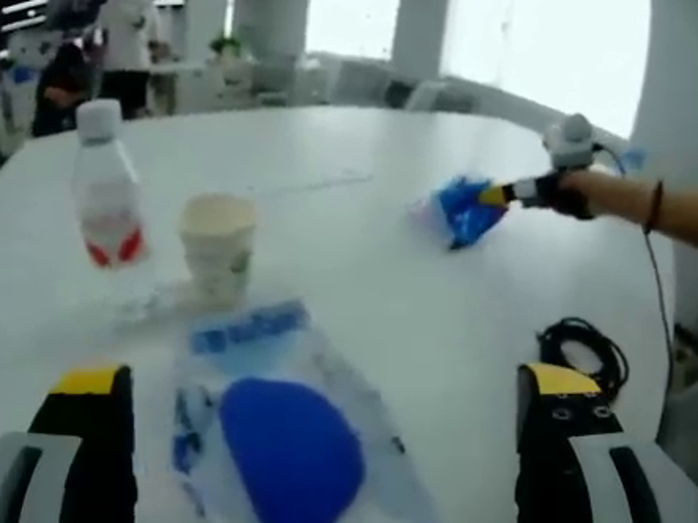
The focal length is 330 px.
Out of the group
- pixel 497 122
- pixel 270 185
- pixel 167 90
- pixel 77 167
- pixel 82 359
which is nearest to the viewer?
pixel 77 167

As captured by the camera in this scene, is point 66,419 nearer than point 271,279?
Yes

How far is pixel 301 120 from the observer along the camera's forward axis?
886 mm

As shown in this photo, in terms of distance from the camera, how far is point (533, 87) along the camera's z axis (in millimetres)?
1921

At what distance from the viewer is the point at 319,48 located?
3593mm

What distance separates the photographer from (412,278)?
0.35m

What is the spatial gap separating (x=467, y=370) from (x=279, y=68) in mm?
2950

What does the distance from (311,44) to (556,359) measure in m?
4.54

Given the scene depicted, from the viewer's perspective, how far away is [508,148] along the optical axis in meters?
1.02

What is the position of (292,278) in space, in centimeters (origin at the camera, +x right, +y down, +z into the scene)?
(-5.4, 1.6, 32.0)

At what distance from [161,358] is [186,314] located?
0.05m

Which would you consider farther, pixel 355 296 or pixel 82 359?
pixel 355 296

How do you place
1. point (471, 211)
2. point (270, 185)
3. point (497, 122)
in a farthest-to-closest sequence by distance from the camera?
point (497, 122) > point (270, 185) > point (471, 211)

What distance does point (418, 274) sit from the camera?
1.163 feet

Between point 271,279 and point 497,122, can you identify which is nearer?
point 271,279

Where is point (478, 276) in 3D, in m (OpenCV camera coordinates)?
(0.149, 0.019, 0.368)

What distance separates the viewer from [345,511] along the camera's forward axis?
150 mm

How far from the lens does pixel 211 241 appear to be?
228 millimetres

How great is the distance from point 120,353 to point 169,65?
296.6cm

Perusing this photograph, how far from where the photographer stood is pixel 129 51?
5.304 feet

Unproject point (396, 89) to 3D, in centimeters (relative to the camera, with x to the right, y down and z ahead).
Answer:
(39.8, -135.3, 238.9)

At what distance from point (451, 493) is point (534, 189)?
36.2 centimetres

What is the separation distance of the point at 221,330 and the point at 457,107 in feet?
9.14
